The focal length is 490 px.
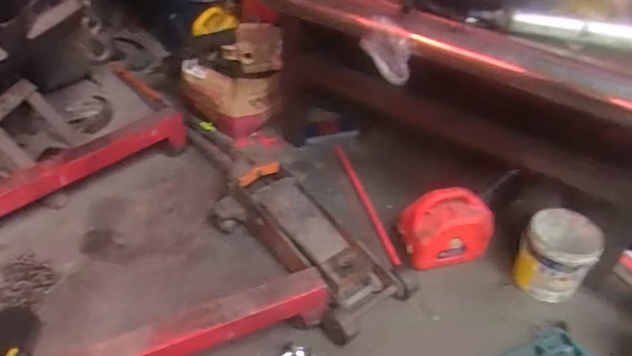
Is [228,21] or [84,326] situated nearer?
[84,326]

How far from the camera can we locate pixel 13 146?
4.877 feet

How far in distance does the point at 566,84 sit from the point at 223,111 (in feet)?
3.96

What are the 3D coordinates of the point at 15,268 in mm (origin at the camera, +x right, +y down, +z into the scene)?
(-868, 261, 1413)

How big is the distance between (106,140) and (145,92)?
50.5cm

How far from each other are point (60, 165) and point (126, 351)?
0.80 meters

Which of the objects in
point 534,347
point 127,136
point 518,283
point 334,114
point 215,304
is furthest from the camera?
point 334,114

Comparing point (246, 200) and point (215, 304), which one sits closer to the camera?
point (215, 304)

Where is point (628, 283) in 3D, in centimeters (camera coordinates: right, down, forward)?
(91.1, 30.6, 142.4)

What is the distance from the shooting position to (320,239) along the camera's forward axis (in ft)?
4.67

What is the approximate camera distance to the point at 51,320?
1.29 m

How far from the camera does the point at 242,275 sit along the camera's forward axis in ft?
4.64

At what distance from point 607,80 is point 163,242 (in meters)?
1.29

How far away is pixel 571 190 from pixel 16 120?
1.79m

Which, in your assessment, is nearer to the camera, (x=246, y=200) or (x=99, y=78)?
(x=246, y=200)

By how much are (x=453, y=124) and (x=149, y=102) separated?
4.046ft

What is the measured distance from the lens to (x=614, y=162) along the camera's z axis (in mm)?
1275

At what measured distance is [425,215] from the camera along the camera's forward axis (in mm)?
1402

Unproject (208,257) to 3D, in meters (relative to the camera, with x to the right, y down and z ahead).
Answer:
(-0.327, 0.243, 1.488)

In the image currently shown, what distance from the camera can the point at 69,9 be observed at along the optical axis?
54.45 inches

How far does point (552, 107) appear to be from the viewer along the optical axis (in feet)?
4.13

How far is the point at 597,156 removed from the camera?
1.29 m

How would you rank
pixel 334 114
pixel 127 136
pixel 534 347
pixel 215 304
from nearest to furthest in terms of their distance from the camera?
pixel 215 304 → pixel 534 347 → pixel 127 136 → pixel 334 114
